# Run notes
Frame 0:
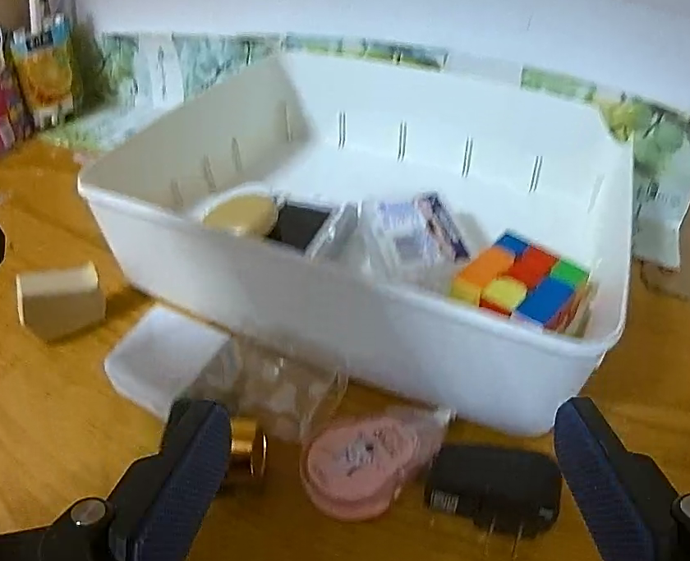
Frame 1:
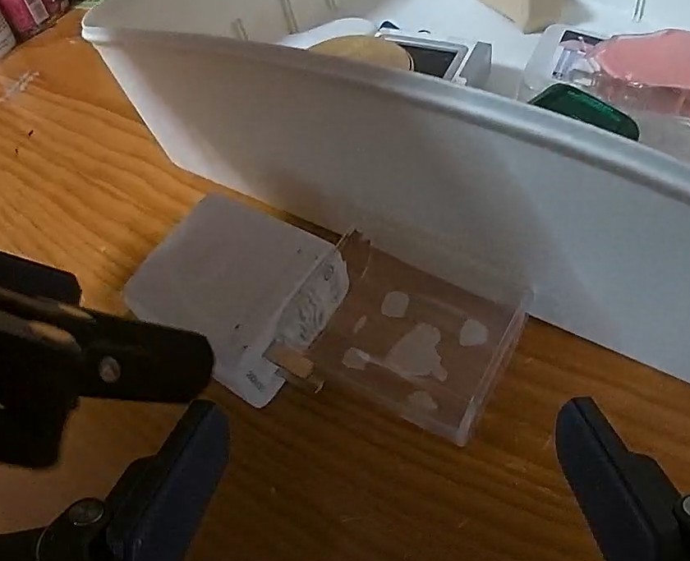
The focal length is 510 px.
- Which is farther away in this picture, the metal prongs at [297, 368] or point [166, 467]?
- Farther: the metal prongs at [297, 368]
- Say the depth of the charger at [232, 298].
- Its depth is about 15 centimeters.
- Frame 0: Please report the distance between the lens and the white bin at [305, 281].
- Depth: 23 centimeters.
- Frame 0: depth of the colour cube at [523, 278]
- It's about 25 centimeters away.
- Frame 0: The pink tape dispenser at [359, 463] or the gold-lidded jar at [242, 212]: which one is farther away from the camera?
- It would be the gold-lidded jar.
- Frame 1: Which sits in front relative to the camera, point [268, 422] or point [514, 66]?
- Point [268, 422] is closer to the camera.
